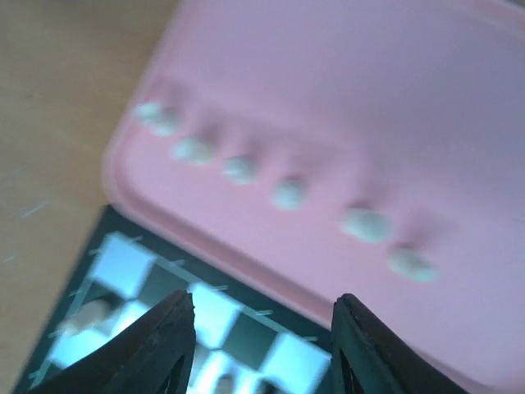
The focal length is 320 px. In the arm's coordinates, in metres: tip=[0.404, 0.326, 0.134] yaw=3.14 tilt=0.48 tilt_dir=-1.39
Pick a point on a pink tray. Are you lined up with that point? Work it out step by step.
Pink tray: pixel (389, 102)
Spot straight below the gripper: (284, 252)
Offset right in the picture ≈ 0.067 m
Offset up in the picture ≈ 0.097 m
Picture right, in the arm's axes = (cos(yaw), sin(yaw)) = (cos(3.14), sin(3.14)) = (-1.000, 0.002)
Picture up, in the arm's axes = (-sin(yaw), cos(yaw)) = (-0.002, -1.000)
Move = offset right × picture right + offset up × picture up = 0.067 × (-1.000, 0.002) + 0.097 × (-0.002, -1.000) = (-0.067, -0.097) m
Goal = tip + move = (0.404, 0.326) + (-0.067, -0.097) = (0.337, 0.229) m
Length of the move = √((-0.067)² + (-0.097)²) = 0.118 m
Lined up (within 0.02 m)? 0.118 ≥ 0.02, so no
